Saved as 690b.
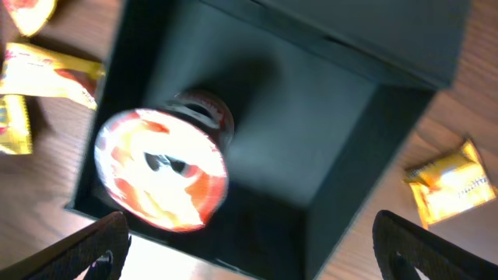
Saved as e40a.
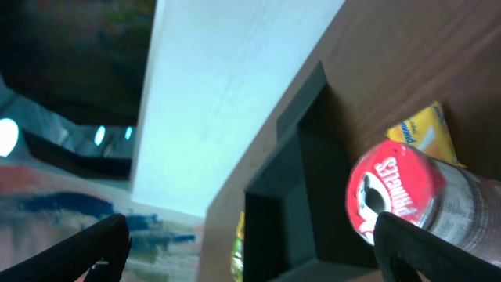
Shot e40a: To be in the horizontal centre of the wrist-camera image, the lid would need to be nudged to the left.
